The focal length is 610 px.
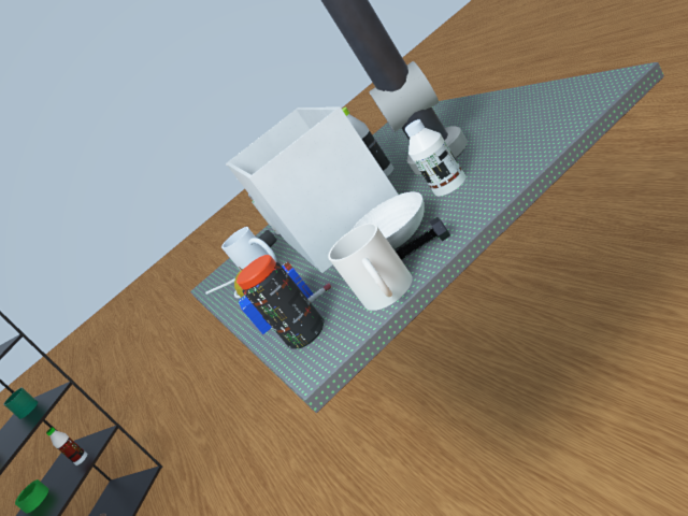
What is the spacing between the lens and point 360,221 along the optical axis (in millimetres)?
1096

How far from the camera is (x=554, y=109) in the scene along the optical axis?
1095 millimetres

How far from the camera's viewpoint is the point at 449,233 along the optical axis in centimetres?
94.0

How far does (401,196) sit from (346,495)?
96.1 cm

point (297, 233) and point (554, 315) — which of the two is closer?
point (297, 233)

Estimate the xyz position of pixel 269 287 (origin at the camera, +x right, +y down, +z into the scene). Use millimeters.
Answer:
(-108, 43, 884)

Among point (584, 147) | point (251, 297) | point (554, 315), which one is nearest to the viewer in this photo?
point (251, 297)

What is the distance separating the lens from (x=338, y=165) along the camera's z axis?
1.084 m

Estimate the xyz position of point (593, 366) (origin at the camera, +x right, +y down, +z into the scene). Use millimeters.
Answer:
(613, 265, 1529)

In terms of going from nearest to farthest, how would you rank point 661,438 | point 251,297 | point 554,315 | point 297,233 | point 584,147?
point 251,297 → point 584,147 → point 297,233 → point 661,438 → point 554,315

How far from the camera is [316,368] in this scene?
862mm

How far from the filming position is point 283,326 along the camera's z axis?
91.1 cm

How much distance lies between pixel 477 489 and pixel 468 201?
770mm

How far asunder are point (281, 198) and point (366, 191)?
0.158 m

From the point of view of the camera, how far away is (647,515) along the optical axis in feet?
3.823

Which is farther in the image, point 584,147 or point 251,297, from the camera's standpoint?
point 584,147

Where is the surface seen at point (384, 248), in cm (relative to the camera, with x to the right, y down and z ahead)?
(5.7, -1.3, 86.7)

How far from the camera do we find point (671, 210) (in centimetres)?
183.2

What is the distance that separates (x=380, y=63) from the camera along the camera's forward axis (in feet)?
3.645

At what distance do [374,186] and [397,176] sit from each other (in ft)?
0.635

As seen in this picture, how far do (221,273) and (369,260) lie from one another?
0.727m

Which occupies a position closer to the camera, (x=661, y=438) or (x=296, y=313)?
(x=296, y=313)

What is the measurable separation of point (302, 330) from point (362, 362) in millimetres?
118
